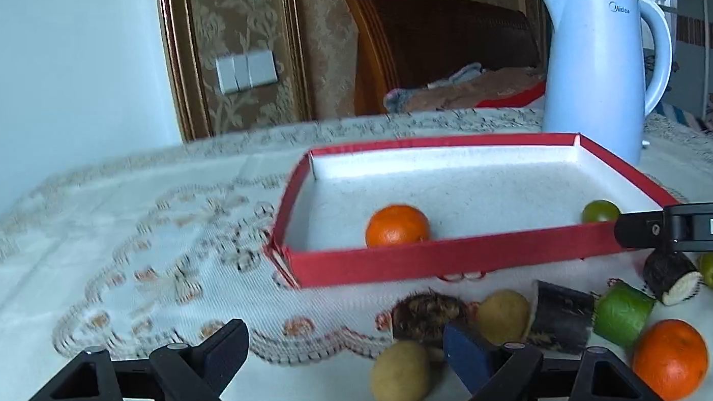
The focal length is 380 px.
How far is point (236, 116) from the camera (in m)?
0.95
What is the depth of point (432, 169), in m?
0.39
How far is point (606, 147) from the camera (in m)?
0.38
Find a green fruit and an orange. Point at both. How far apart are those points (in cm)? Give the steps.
Green fruit: pixel (597, 210), depth ≈ 23.6 cm
Orange: pixel (396, 224), depth ≈ 24.0 cm
Offset in the image plane ≈ 15.3 cm
Depth offset = 24.0 − 23.6 = 0.4 cm
Total distance = √(offset in the image plane² + depth offset²) = √(15.3² + 0.4²) = 15.3 cm
